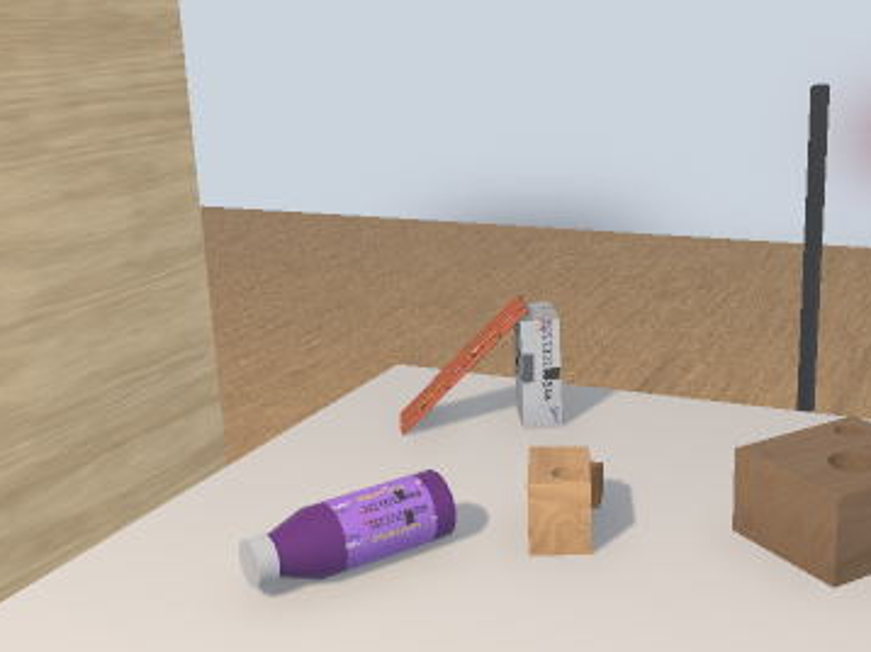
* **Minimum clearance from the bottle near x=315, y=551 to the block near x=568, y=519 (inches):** 1.9 inches
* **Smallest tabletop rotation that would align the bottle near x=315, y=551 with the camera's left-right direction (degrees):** 32°
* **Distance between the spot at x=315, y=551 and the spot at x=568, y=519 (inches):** 6.3 inches
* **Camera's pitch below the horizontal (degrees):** 16°
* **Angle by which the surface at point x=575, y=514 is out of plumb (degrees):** 0°
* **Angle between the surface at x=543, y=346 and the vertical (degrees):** 0°
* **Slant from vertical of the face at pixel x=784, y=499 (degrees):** 0°
